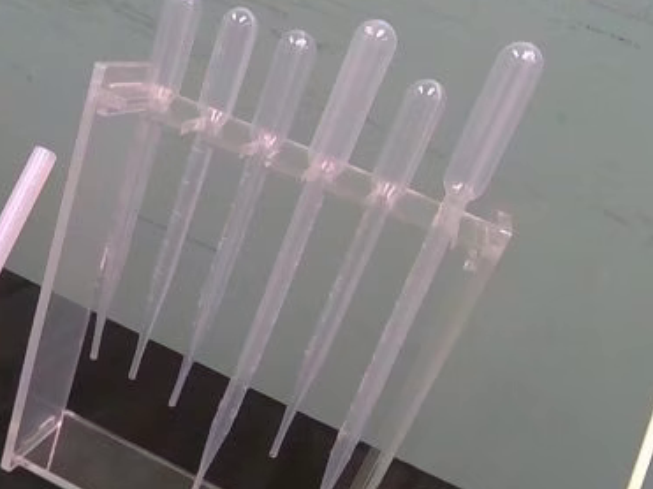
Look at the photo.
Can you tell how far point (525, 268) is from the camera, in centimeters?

Roughly 65.0 centimeters.

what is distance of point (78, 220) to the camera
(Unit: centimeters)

Point (78, 220) sits about 26.9 centimeters away.

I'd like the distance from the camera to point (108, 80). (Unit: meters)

Its depth is about 0.251 meters.

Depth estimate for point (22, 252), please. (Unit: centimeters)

77.8 centimeters.

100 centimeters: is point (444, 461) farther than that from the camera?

No

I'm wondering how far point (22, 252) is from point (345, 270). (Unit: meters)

That's roughly 0.629 meters.

